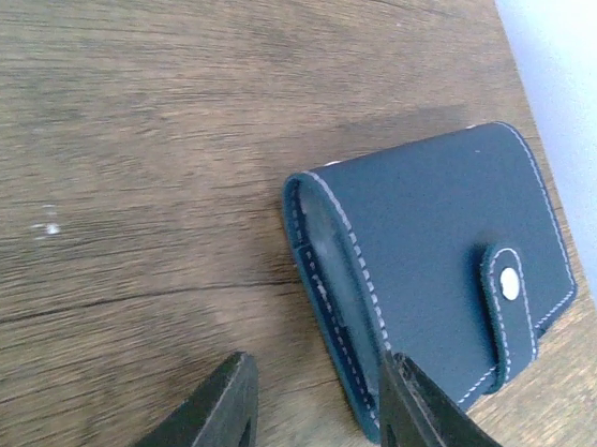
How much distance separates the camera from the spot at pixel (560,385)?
17.7 cm
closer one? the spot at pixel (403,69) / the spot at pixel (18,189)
The spot at pixel (18,189)
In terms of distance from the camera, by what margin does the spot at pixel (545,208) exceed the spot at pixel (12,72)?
6.4 cm
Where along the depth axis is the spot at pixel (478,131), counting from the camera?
14.3 cm
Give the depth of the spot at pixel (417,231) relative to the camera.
10.8 cm
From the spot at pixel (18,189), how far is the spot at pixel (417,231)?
9.0 cm
